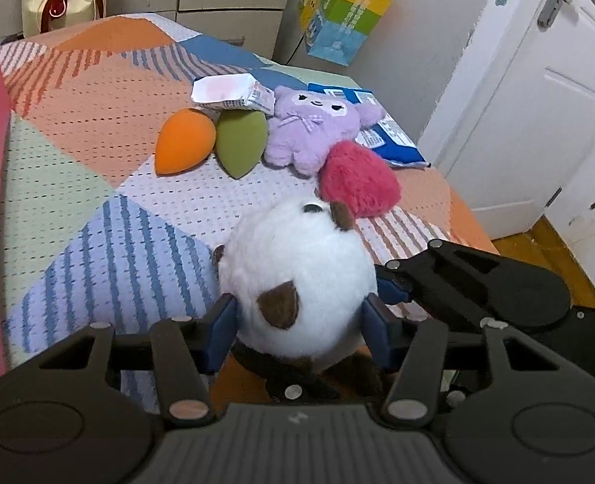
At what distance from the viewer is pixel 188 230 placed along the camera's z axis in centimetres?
23.6

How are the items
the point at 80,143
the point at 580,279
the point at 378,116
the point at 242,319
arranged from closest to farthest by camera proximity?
the point at 242,319, the point at 80,143, the point at 378,116, the point at 580,279

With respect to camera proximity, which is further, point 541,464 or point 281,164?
point 281,164

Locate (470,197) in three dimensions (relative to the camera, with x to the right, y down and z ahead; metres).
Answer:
(0.502, -0.122, 0.991)

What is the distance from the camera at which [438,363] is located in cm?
7.7

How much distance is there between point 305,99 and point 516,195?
1091 mm

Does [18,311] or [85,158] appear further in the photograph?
[85,158]

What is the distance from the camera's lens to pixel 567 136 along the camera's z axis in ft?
3.053

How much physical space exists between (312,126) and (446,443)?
26.0 centimetres

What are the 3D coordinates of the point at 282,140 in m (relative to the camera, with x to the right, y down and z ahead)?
(-0.012, -0.077, 0.278)

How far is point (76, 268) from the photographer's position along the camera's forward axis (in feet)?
0.638

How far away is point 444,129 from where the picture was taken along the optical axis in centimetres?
71.0

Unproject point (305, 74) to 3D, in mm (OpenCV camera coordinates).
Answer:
(10, -207, 428)

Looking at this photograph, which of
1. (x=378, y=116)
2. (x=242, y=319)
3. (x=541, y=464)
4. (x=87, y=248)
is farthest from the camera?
(x=378, y=116)

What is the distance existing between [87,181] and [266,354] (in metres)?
0.179

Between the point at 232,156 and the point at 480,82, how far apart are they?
0.604 m

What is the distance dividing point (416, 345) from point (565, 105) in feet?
3.579

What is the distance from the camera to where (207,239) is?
0.772ft

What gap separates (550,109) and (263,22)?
2.919 feet

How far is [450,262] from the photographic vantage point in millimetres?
179

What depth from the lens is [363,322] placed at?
140 millimetres

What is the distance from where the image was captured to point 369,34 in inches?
27.21

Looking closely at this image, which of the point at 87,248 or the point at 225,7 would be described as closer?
the point at 87,248
